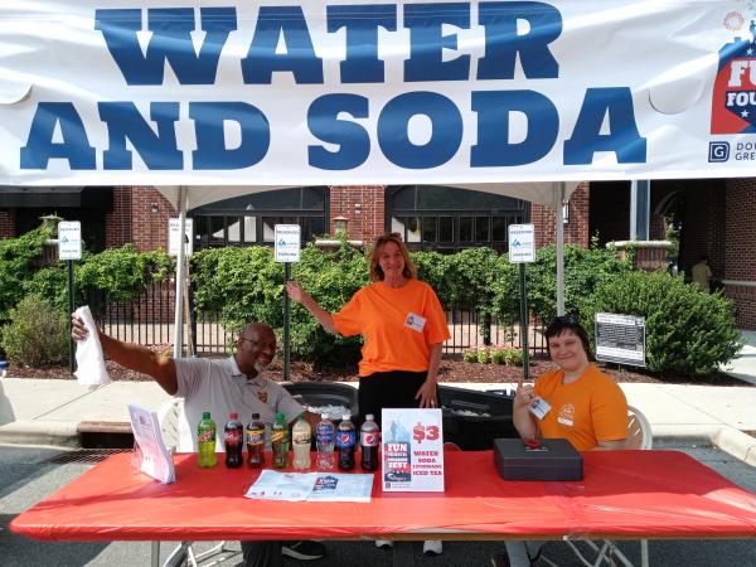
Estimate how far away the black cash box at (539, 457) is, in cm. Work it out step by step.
Edge pixels: (494, 459), (583, 460)
True span ≈ 37.5 cm
Span in pixels = √((583 − 494)² + (460 − 459)²) = 89 px
Focal length ≈ 570 px
Distance from the camera = focal length × true span / span in pixels = 570 × 37.5 / 89 = 240.2 cm
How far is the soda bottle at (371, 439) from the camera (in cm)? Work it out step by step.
Edge pixels: (369, 414), (369, 471)
True span ≈ 25.3 cm
Span in pixels = 471 − 414 = 57 px
Distance from the camera = focal length × true span / span in pixels = 570 × 25.3 / 57 = 253.0 cm
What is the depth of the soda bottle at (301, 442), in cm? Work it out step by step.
Edge pixels: (301, 419), (301, 470)
True span ≈ 23.0 cm
Span in pixels = 470 − 419 = 51 px
Distance from the camera = focal length × true span / span in pixels = 570 × 23.0 / 51 = 257.1 cm
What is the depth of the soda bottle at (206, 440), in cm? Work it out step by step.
Edge pixels: (206, 411), (206, 468)
True span ≈ 26.2 cm
Span in pixels = 468 − 411 = 57 px
Distance from the camera = focal length × true span / span in pixels = 570 × 26.2 / 57 = 262.0 cm
